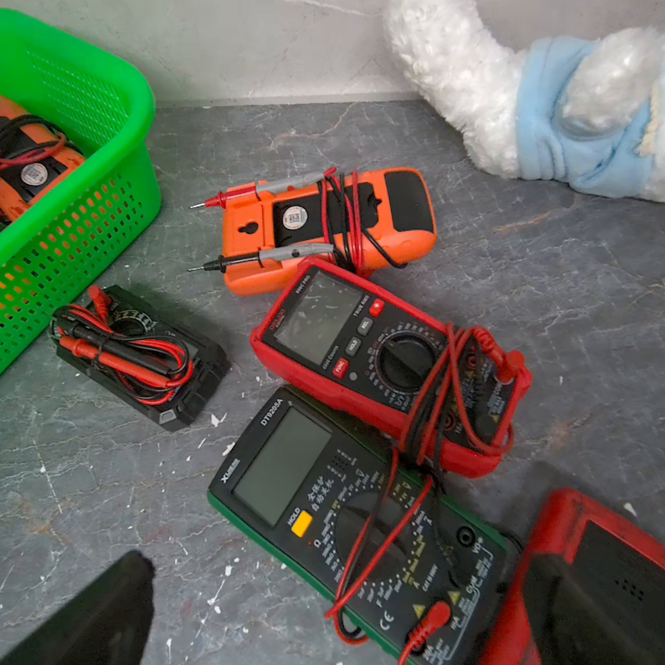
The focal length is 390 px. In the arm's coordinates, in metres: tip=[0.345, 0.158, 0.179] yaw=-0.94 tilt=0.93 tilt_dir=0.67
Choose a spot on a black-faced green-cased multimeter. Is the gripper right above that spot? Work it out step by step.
Black-faced green-cased multimeter: at (352, 521)
Where the gripper would land: (362, 561)
Offset right in the picture ≈ -0.006 m
Offset up in the picture ≈ 0.019 m
Picture right, in the arm's axes = (cos(yaw), sin(yaw)) = (cos(-0.94), sin(-0.94)) = (0.590, -0.808)
Picture up, in the arm's axes = (-sin(yaw), cos(yaw)) = (0.808, 0.590)
Move = offset right * picture right + offset up * picture up = -0.006 * (0.590, -0.808) + 0.019 * (0.808, 0.590) = (0.012, 0.016) m
Goal = tip + move = (0.345, 0.158) + (0.012, 0.016) = (0.357, 0.174) m
Distance to move = sqrt(0.012^2 + 0.016^2) = 0.02000 m
Lined up (within 0.02 m)? 0.02000 >= 0.02, so no
